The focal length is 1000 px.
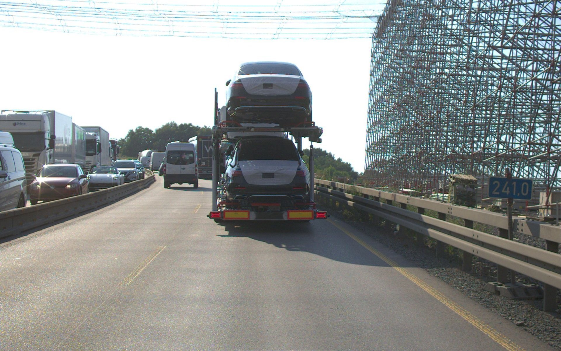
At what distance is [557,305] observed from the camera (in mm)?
10332

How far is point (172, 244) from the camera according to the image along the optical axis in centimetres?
1826

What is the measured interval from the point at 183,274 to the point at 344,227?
10.6 m

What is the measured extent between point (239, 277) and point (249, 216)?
307 inches

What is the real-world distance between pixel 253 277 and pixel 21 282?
3012 mm

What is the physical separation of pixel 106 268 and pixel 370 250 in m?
5.16

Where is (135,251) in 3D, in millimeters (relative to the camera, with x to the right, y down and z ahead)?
(-2418, 1321, 16852)

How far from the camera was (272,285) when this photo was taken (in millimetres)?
12289

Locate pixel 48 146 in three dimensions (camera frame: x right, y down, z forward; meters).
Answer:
(-10.71, -1.18, 46.52)

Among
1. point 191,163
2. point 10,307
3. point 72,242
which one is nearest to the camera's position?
point 10,307

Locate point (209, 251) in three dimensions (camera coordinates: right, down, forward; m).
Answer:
(-1.18, 1.34, 17.06)

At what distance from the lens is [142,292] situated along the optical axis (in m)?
11.7

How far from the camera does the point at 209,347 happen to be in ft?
27.8

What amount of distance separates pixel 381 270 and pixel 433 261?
1755mm

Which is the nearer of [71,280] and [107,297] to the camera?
[107,297]

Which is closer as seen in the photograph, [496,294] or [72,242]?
[496,294]

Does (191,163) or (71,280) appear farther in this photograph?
(191,163)

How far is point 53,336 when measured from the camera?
868 cm

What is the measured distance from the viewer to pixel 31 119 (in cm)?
4635

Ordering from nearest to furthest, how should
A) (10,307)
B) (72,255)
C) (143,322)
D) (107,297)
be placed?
(143,322) → (10,307) → (107,297) → (72,255)

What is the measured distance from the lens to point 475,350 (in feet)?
27.1

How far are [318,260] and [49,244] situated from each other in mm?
5356

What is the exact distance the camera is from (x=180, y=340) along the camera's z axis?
857cm
